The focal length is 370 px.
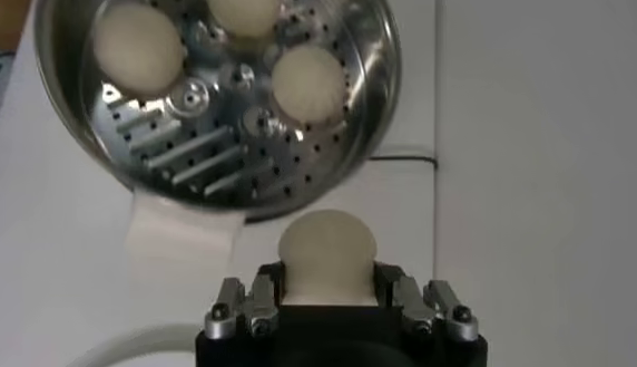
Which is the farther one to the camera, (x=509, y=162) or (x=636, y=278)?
(x=509, y=162)

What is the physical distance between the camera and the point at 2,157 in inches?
16.90

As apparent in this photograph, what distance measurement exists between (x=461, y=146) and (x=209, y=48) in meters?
0.362

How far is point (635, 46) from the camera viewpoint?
1.150 ft

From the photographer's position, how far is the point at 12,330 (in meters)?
0.393

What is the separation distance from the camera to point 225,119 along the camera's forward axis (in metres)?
0.390

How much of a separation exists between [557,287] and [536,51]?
0.845 feet

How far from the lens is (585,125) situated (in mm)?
363

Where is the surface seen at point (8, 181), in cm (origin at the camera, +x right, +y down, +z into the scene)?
(-37.0, -0.3, 42.4)

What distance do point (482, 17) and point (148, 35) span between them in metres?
0.427

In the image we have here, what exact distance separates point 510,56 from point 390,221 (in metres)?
0.268

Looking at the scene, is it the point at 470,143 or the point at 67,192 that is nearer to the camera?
the point at 67,192

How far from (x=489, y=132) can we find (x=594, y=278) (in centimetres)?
21.2

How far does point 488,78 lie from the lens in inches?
19.29

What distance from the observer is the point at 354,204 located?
1.793ft

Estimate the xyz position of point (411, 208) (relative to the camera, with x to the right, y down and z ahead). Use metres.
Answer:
(0.144, 0.038, 0.573)

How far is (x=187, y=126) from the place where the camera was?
14.94 inches

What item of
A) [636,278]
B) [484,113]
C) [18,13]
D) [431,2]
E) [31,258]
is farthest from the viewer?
[18,13]

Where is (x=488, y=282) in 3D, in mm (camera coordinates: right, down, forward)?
(206, 120, 445)

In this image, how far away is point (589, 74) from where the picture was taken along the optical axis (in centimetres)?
36.9

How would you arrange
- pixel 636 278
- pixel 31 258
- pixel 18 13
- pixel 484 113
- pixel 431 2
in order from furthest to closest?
1. pixel 18 13
2. pixel 431 2
3. pixel 484 113
4. pixel 31 258
5. pixel 636 278

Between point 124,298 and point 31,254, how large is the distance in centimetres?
11.6

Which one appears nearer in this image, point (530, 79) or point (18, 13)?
point (530, 79)
